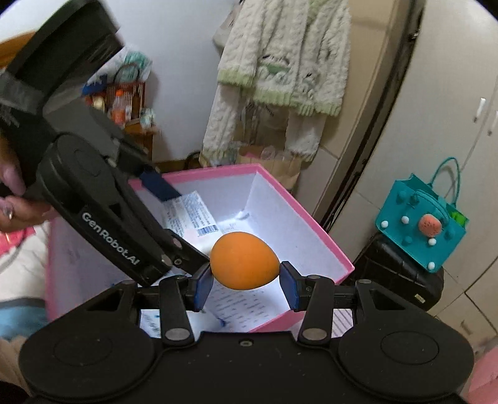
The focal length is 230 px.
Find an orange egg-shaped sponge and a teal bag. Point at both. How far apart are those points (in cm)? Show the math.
Orange egg-shaped sponge: at (244, 263), depth ≈ 14.1 cm
Teal bag: at (428, 226), depth ≈ 52.0 cm
Gap in the image plane ≈ 52.9 cm
Depth gap = 52.0 − 14.1 = 37.9 cm
Distance = √(gap in the image plane² + depth gap²) = √(52.9² + 37.9²) = 65.1 cm
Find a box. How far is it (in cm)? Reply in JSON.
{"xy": [244, 199], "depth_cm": 36.5}
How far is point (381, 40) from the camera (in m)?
0.643
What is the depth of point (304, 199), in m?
1.277
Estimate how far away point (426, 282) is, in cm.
56.2
